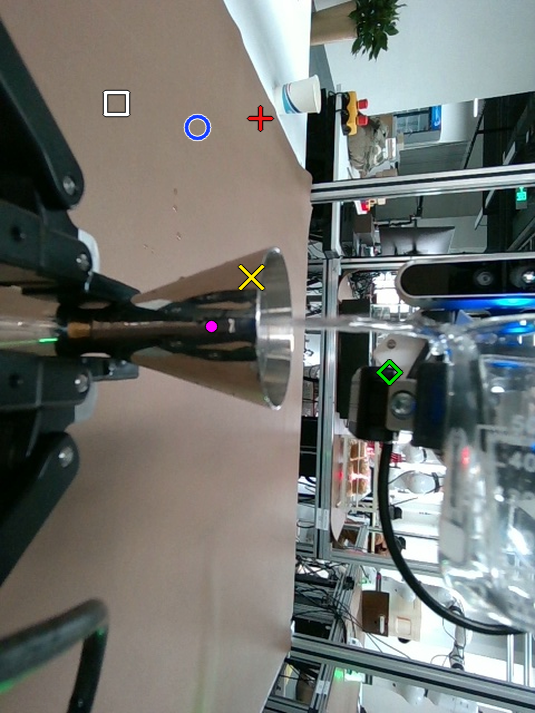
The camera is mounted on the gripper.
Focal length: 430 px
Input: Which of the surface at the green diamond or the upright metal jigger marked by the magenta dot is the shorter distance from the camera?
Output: For the surface at the green diamond versus the upright metal jigger marked by the magenta dot, closer to the camera is the upright metal jigger marked by the magenta dot.
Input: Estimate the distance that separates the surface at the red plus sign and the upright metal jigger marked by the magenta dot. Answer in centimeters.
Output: The estimated distance from the upright metal jigger marked by the magenta dot to the surface at the red plus sign is 78.4 cm.
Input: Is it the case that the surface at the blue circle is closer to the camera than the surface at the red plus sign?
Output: Yes
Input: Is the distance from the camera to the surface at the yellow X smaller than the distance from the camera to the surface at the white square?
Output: Yes
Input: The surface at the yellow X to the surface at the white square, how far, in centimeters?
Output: The distance separating the surface at the yellow X and the surface at the white square is roughly 37.5 cm.
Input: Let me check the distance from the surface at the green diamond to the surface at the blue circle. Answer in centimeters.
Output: The real-world distance between the surface at the green diamond and the surface at the blue circle is approximately 45.1 cm.
